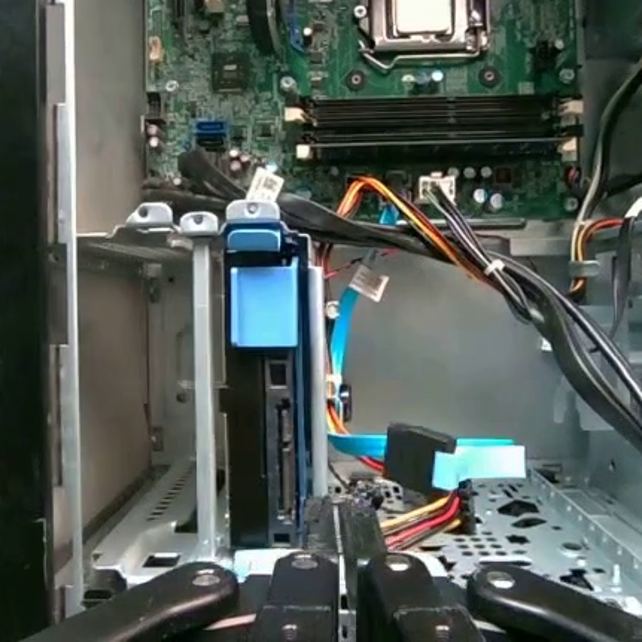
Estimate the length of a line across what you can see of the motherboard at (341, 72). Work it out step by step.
Physical size ≈ 24.4 cm
Edge pixels: (146, 72), (578, 72)
Apparent size = 578 − 146 = 432 px
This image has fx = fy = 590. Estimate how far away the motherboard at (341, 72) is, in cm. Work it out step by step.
Distance from the camera = focal length × physical size ÷ apparent size = 590 × 24.4 ÷ 432 = 33.3 cm
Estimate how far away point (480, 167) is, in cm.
32.7
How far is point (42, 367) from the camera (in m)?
0.18
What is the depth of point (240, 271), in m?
0.19
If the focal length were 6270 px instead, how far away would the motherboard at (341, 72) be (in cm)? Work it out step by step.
Distance from the camera = focal length × physical size ÷ apparent size = 6270 × 24.4 ÷ 432 = 354.1 cm
